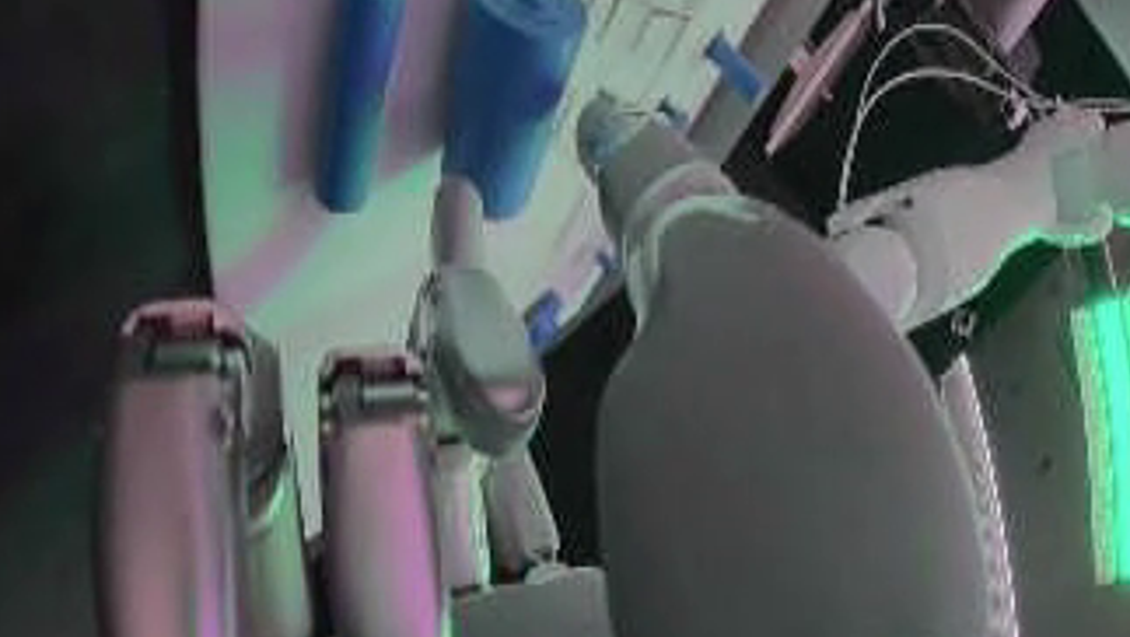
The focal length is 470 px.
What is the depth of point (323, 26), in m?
0.09
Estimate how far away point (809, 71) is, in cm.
146.6
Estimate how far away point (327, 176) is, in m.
0.10
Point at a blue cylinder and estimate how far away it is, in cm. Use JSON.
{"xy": [519, 33], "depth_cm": 10.4}
